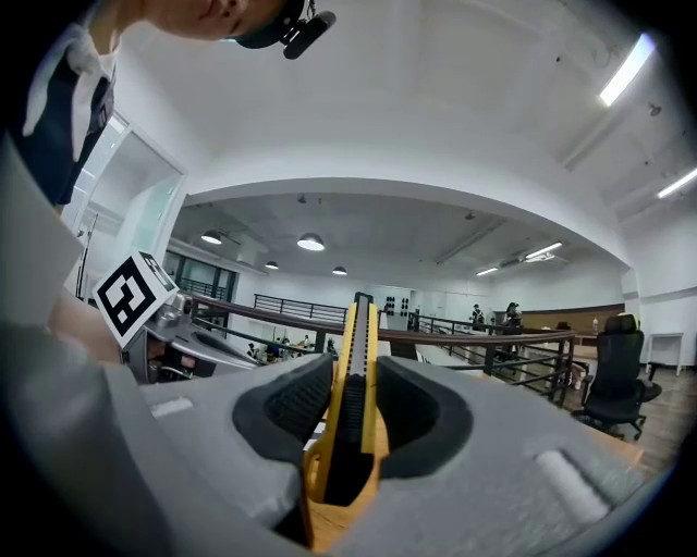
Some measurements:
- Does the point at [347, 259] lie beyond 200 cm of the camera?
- yes
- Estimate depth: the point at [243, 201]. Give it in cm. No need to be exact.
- about 345 cm
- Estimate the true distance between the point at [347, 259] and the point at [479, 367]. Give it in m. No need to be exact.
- about 5.47 m
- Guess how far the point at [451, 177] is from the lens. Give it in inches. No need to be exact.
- about 47 in
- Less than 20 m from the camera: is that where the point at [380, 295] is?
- yes
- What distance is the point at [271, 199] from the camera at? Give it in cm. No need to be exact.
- about 341 cm
